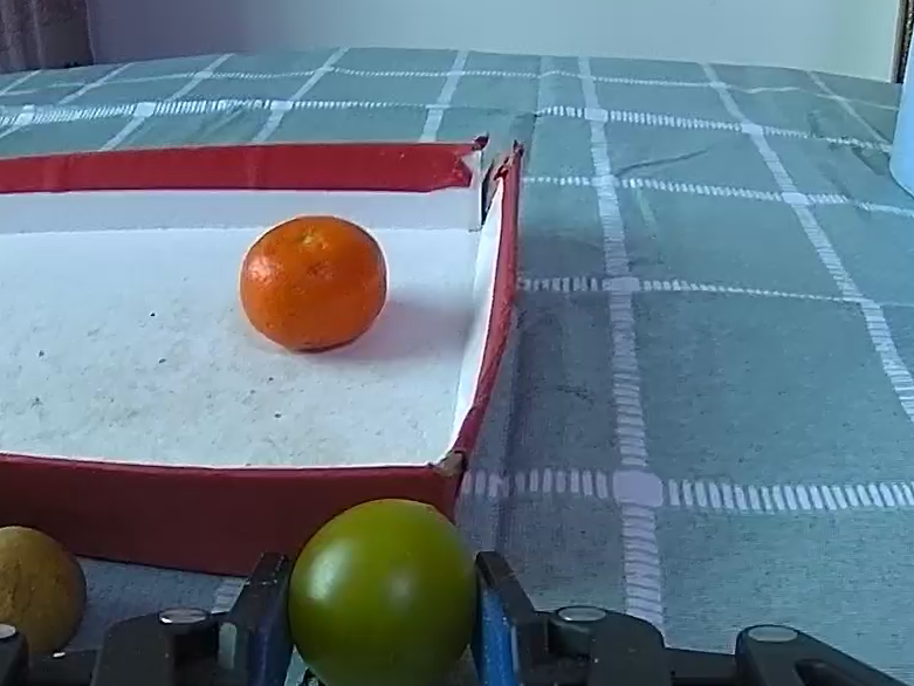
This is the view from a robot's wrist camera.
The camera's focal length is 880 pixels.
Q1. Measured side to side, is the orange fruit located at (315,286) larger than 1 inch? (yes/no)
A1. yes

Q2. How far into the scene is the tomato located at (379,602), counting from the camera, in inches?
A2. roughly 4.8 inches

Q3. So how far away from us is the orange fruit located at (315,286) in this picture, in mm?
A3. roughly 254 millimeters

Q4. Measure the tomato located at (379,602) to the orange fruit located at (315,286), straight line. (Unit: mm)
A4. roughly 146 millimeters

